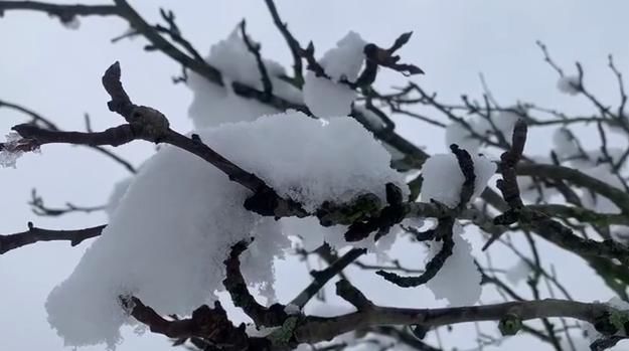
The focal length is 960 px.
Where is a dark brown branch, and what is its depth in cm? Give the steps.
Position in the image: (452, 317)
Endpoints: (298, 326), (609, 308)
Size in the image = sqrt((609 - 298)^2 + (326 - 308)^2) = 312 px
Real size ≈ 13.9 cm
Depth = focal length * real size / size in the image = 960 * 13.9 / 312 = 42.8 cm
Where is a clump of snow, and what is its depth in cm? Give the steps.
Position in the image: (209, 217)
Endpoints: (49, 314), (363, 130)
Size in the image = sqrt((363 - 49)^2 + (314 - 130)^2) = 364 px
Real size ≈ 16.7 cm
Depth = focal length * real size / size in the image = 960 * 16.7 / 364 = 44.0 cm
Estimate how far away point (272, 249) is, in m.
0.462
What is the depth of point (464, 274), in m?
0.494
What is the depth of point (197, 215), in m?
0.438
